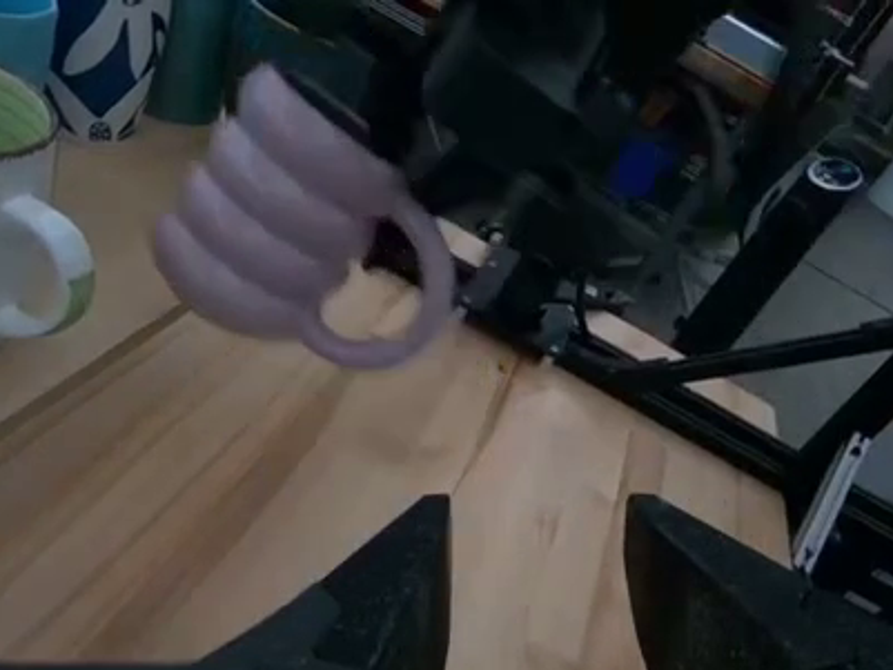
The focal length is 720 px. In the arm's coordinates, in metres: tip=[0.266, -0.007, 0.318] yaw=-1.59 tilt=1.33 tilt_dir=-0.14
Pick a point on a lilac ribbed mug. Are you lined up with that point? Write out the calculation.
Lilac ribbed mug: at (266, 223)
Spot straight below the gripper: below the image
Error right in the image ≈ -0.077 m
Error up in the image ≈ 0.218 m
Image right, in the arm's axes = (cos(yaw), sin(yaw)) = (cos(-1.59), sin(-1.59)) = (-0.019, -1.000)
Image up, in the arm's axes = (-sin(yaw), cos(yaw)) = (1.000, -0.019)
Move = error right × image right + error up × image up = -0.077 × (-0.019, -1.000) + 0.218 × (1.000, -0.019) = (0.219, 0.073) m
Target = tip + move = (0.266, -0.007) + (0.219, 0.073) = (0.485, 0.066) m
Length of the move = √(0.219² + 0.073²) = 0.231 m
Lined up (within 0.02 m)? 0.231 ≥ 0.02, so no
